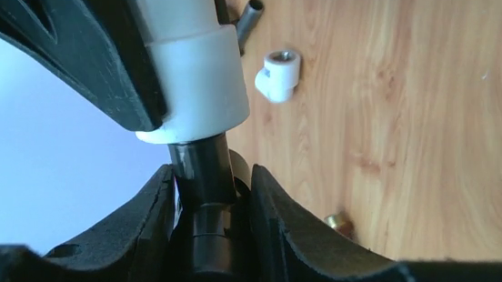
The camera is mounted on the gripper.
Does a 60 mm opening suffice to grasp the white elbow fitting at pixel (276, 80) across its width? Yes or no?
Yes

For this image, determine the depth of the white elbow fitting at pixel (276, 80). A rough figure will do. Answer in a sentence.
The white elbow fitting at pixel (276, 80) sits about 409 mm away.

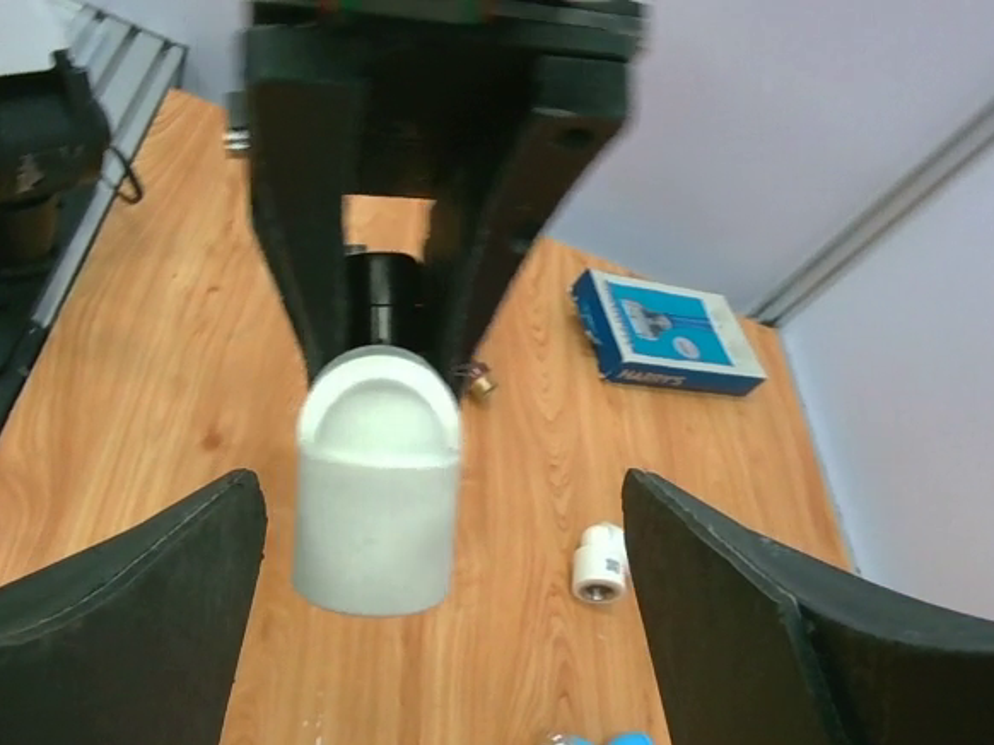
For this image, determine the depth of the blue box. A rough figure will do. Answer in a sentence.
The blue box sits about 715 mm away.

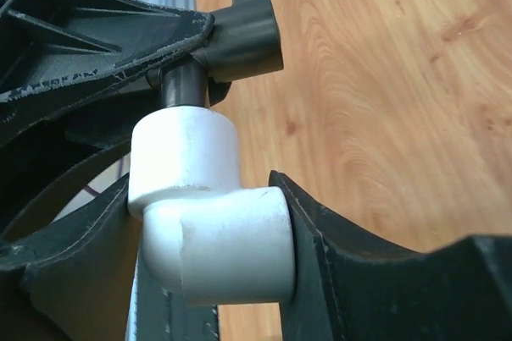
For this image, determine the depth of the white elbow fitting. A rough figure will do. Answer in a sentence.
The white elbow fitting sits about 97 mm away.

